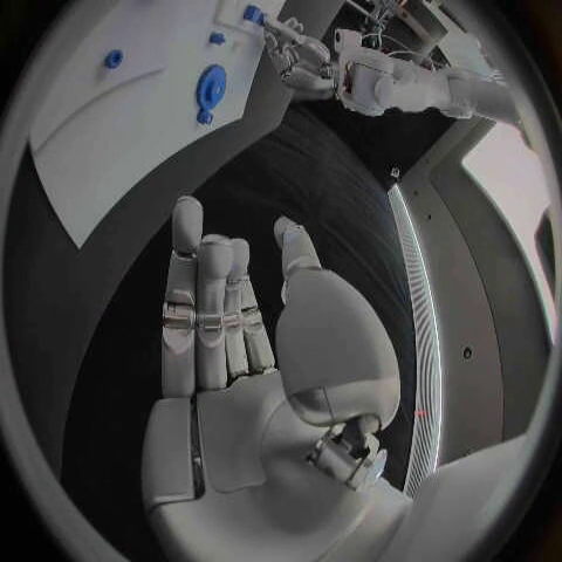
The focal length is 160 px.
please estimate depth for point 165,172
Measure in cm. 20.1 cm
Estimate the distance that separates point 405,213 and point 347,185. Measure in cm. 133.0 cm
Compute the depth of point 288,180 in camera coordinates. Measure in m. 1.028 m
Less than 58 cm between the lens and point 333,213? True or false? false
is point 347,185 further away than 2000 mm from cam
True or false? false
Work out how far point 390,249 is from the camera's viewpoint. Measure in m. 1.491 m
